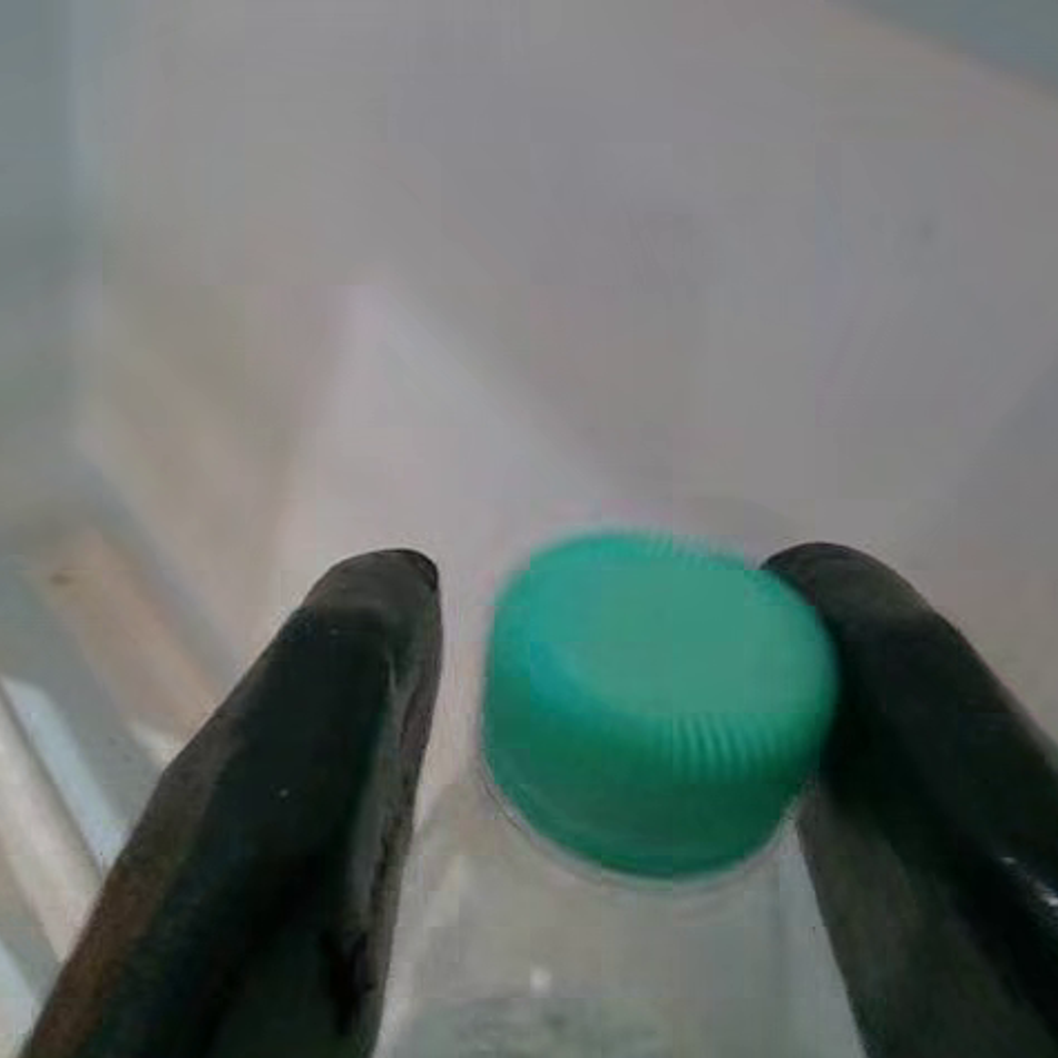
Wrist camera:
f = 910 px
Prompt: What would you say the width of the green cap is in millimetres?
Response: 30 mm

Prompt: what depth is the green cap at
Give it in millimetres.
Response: 73 mm

